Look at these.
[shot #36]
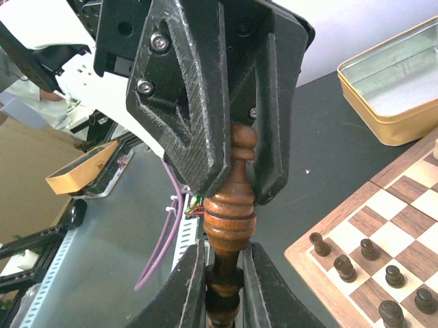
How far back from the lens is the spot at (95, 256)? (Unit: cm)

About 56.7 cm.

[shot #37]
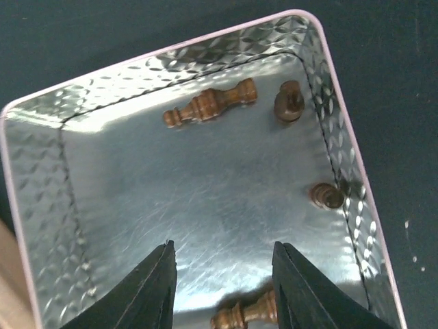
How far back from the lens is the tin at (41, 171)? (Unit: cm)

About 16.1 cm.

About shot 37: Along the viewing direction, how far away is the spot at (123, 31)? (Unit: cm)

About 18.5 cm.

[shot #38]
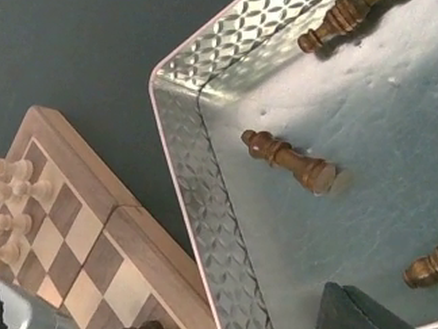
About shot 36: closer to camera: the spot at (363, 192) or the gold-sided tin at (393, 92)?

The spot at (363, 192).

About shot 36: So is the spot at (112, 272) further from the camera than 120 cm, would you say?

Nope.

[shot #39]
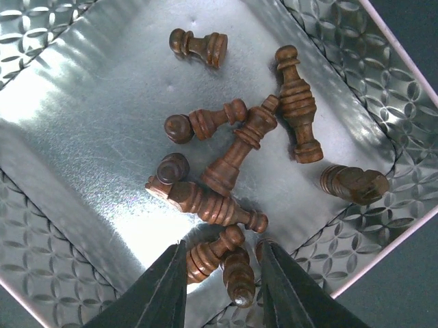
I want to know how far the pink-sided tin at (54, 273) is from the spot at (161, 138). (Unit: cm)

About 8.2 cm.

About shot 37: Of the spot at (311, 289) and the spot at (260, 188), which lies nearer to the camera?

The spot at (311, 289).

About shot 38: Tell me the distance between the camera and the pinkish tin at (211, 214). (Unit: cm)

About 29.3 cm.

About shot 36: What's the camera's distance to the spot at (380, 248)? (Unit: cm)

About 28.0 cm.

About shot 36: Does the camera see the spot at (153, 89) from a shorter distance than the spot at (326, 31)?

Yep.

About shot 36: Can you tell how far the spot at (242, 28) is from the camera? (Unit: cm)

About 11.5 cm.

